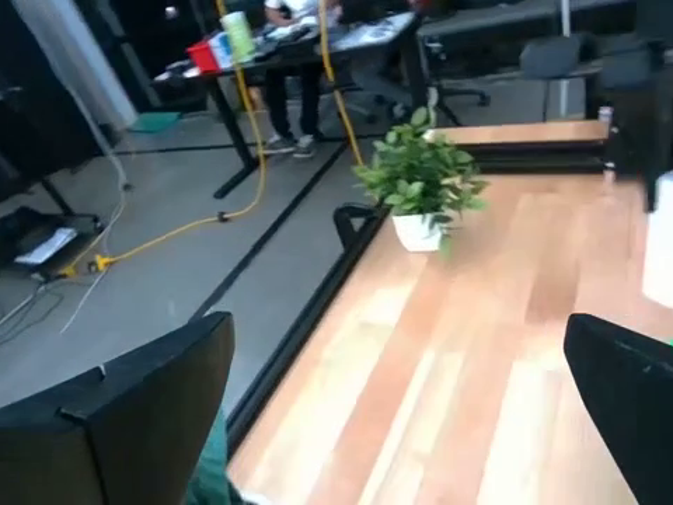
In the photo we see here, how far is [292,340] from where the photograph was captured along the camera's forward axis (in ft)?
1.829

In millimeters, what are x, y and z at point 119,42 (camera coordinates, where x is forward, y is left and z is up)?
(4886, 2314, 2238)

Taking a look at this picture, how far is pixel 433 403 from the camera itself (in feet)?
1.477

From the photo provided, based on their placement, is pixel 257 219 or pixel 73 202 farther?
pixel 73 202

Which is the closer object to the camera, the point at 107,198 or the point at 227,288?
the point at 227,288

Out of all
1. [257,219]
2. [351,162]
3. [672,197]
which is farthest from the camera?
[351,162]

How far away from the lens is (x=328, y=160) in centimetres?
333.4

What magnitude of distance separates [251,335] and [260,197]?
4.454ft

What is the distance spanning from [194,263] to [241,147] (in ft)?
3.738

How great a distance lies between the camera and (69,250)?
10.795 feet

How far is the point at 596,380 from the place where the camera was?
0.310 ft

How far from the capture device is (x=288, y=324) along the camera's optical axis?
206.2cm

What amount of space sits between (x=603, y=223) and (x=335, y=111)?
3.123m

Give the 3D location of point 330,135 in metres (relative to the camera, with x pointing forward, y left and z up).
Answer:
(3.504, 0.048, 0.900)

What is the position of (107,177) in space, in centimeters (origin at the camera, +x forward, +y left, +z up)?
(449.5, 225.0, 73.5)

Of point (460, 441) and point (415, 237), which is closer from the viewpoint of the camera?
point (460, 441)

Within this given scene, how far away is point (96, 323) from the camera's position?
8.288ft

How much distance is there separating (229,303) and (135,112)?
12.766 ft

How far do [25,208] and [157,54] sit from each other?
7.986ft

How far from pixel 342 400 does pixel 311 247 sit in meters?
2.031

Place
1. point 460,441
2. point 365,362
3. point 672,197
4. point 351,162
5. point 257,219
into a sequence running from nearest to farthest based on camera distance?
point 672,197
point 460,441
point 365,362
point 257,219
point 351,162

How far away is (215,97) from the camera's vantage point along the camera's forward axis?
10.678 ft

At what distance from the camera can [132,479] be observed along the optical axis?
7.0 cm
